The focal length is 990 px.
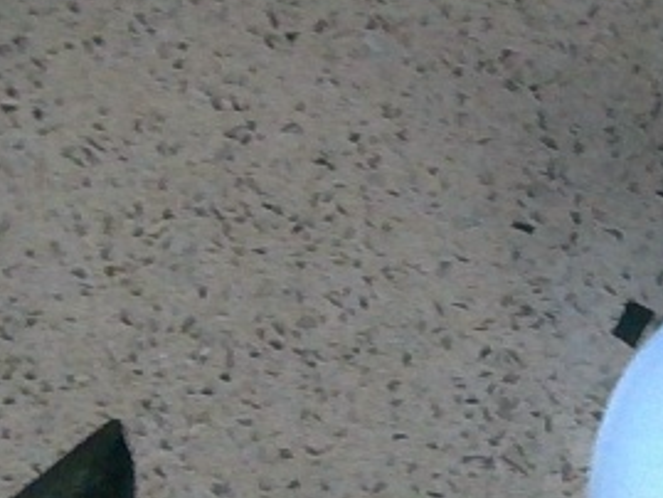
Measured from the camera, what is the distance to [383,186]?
17.5 cm

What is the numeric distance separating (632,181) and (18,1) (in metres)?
0.115

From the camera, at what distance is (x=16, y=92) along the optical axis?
184 mm

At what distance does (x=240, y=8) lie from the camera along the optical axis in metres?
0.178

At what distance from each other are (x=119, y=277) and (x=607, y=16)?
0.324ft

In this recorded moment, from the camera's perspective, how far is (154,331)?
0.182 metres

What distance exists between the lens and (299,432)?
0.584 ft

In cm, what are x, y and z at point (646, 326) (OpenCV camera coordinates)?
(5.5, 1.3, 16.7)

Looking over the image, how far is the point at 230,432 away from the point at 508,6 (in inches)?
3.58

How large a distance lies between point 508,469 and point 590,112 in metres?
0.064

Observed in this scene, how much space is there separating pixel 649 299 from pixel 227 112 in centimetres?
8.2

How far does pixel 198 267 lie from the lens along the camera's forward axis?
180 millimetres

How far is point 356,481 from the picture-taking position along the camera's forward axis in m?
0.177

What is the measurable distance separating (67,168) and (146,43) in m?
0.027

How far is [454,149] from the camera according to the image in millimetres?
172

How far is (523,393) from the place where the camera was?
0.562ft

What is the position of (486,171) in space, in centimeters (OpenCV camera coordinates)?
(2.7, -1.4, 17.2)

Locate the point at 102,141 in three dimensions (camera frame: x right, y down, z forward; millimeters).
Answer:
(-41, -19, 182)
